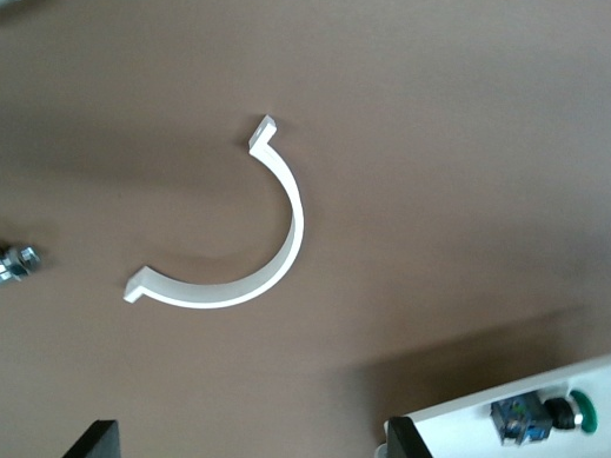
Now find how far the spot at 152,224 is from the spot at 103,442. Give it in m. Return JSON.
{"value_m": 0.259}
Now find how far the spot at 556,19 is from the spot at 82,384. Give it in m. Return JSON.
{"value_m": 0.521}
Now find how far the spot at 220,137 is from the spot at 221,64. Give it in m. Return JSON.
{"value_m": 0.052}
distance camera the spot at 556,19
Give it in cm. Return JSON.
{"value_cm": 33.8}
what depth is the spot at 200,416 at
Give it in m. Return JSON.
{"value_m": 0.493}
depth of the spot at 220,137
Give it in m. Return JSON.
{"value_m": 0.345}
